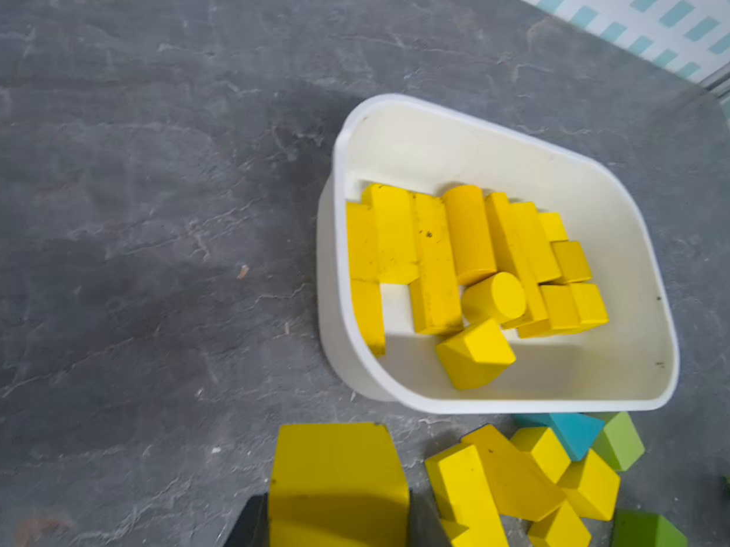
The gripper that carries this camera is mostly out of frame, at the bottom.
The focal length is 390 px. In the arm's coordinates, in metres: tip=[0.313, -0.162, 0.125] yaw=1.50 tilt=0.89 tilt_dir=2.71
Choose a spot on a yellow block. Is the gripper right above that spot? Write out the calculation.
Yellow block: at (336, 485)
Going straight down, the gripper lands at: (334, 520)
Error right in the picture ≈ -0.007 m
Error up in the picture ≈ 0.009 m
Picture right, in the arm's axes = (cos(yaw), sin(yaw)) = (cos(1.50), sin(1.50)) = (0.071, 0.997)
Picture up, in the arm's axes = (-sin(yaw), cos(yaw)) = (-0.997, 0.071)
Move = error right × picture right + error up × picture up = -0.007 × (0.071, 0.997) + 0.009 × (-0.997, 0.071) = (-0.009, -0.006) m
New position = tip + move = (0.313, -0.162) + (-0.009, -0.006) = (0.304, -0.168) m
Length of the move = √((-0.009)² + (-0.006)²) = 0.011 m
Lined up (within 0.02 m)? 0.011 < 0.02, so yes
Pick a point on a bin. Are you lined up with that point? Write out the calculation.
Bin: at (497, 135)
Going straight down, the gripper lands at: (334, 520)
Error right in the picture ≈ 0.131 m
Error up in the picture ≈ 0.188 m
Picture right, in the arm's axes = (cos(yaw), sin(yaw)) = (cos(1.50), sin(1.50)) = (0.071, 0.997)
Picture up, in the arm's axes = (-sin(yaw), cos(yaw)) = (-0.997, 0.071)
Move = error right × picture right + error up × picture up = 0.131 × (0.071, 0.997) + 0.188 × (-0.997, 0.071) = (-0.178, 0.144) m
New position = tip + move = (0.313, -0.162) + (-0.178, 0.144) = (0.135, -0.018) m
Length of the move = √((-0.178)² + 0.144²) = 0.229 m
Lined up (within 0.02 m)? 0.229 ≥ 0.02, so no
